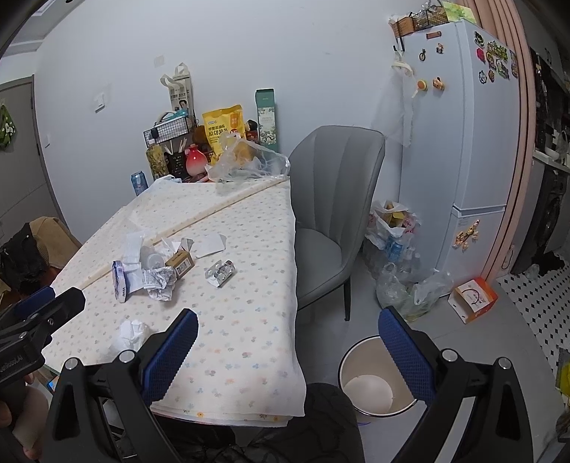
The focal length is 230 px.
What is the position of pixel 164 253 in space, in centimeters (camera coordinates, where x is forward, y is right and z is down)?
(39.4, -23.2, 3.9)

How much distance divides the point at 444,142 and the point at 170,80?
1.282 metres

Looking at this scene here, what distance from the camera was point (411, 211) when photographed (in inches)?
47.22

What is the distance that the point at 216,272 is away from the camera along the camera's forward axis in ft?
1.214

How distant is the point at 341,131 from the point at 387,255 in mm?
661

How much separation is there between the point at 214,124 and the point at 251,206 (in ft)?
1.832

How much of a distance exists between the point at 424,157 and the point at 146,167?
1558 mm

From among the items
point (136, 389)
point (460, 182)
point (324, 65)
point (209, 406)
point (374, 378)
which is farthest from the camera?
point (324, 65)

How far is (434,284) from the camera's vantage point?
872 mm

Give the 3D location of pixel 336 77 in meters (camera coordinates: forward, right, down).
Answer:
(0.984, 0.264, -0.815)

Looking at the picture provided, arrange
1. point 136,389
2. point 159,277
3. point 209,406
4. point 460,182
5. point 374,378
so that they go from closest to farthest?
point 136,389 → point 209,406 → point 159,277 → point 374,378 → point 460,182

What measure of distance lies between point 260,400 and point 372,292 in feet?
3.848

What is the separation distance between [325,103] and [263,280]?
1.059m

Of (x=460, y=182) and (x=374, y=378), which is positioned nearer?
(x=374, y=378)

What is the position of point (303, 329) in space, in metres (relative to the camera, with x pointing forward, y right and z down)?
(1.073, 0.092, 0.492)

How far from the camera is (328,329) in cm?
105.0

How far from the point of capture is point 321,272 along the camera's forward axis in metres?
0.787

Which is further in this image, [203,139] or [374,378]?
[203,139]

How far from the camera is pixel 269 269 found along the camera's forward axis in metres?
0.378

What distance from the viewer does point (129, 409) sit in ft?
0.123

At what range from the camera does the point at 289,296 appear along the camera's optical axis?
334 millimetres

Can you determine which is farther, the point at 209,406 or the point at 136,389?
the point at 209,406

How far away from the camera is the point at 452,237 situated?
0.850 metres
